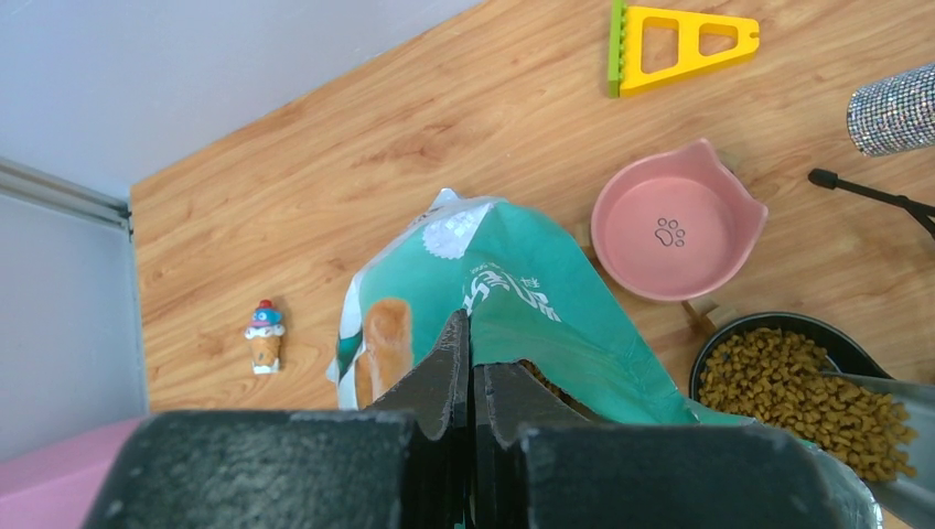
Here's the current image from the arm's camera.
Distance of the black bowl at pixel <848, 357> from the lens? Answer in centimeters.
As far as I can tell, the black bowl at pixel <848, 357> is 33.9 cm from the camera.

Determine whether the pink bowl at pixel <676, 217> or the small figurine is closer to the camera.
Between the pink bowl at pixel <676, 217> and the small figurine, the one closer to the camera is the pink bowl.

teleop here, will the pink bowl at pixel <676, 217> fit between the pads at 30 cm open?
yep

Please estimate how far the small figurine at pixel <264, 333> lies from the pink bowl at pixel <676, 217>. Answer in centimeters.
The distance separating the small figurine at pixel <264, 333> and the pink bowl at pixel <676, 217> is roughly 42.6 cm.

